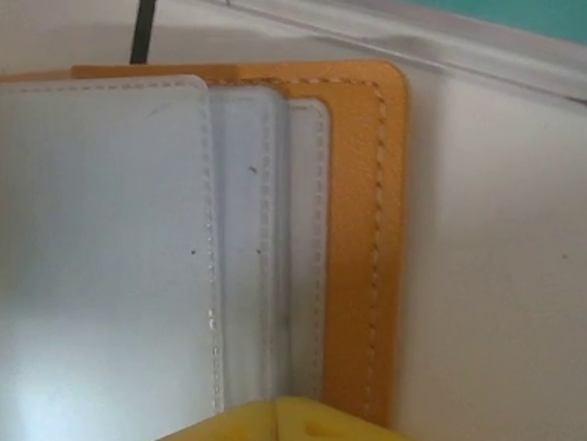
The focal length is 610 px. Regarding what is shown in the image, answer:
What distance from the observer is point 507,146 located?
0.087 m

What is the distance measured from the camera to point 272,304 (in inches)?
3.52

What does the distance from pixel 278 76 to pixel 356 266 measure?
0.103ft

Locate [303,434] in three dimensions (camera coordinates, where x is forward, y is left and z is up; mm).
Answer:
(78, -1, -27)

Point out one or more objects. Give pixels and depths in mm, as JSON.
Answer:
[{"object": "white tiled counter", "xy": [544, 341], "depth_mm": 86}, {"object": "card holder", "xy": [82, 294], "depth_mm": 97}]

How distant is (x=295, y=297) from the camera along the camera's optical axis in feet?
0.300

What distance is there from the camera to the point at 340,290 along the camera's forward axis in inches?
3.59

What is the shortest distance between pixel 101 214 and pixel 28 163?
16mm

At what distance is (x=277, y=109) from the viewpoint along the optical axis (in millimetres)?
87

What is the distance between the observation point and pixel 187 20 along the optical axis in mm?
105

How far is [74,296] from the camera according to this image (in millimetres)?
97

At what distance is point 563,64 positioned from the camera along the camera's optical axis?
0.266ft

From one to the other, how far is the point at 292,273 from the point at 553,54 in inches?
1.83

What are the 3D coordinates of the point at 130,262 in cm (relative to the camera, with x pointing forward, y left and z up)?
(9.3, 2.5, -0.6)

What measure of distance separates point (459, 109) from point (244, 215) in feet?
0.114
